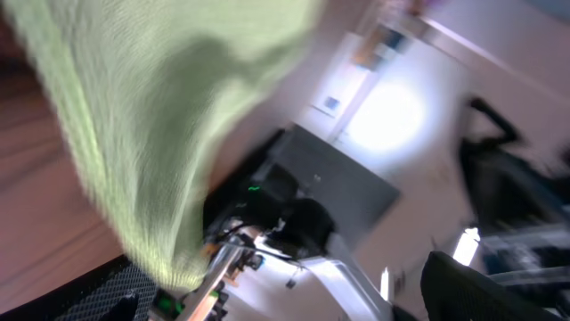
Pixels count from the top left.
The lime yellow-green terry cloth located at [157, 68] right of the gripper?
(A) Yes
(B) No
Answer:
B
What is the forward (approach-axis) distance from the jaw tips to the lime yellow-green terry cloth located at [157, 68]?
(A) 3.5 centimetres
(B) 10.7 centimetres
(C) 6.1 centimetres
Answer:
C
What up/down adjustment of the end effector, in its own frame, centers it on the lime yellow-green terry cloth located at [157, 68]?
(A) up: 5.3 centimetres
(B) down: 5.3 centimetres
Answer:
A
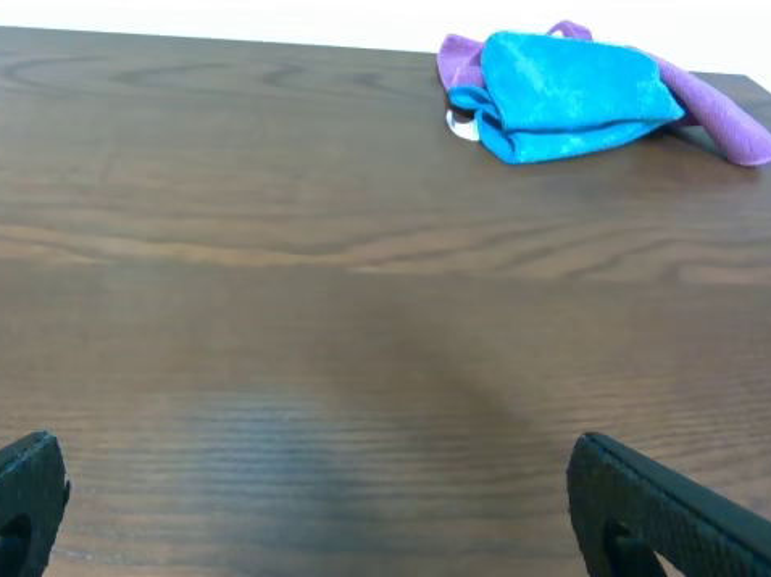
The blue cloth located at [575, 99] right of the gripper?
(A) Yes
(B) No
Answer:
A
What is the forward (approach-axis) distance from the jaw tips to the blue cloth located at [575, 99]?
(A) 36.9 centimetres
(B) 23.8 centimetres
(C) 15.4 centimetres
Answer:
A
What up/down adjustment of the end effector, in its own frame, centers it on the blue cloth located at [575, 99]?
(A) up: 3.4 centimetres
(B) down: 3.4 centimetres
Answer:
A
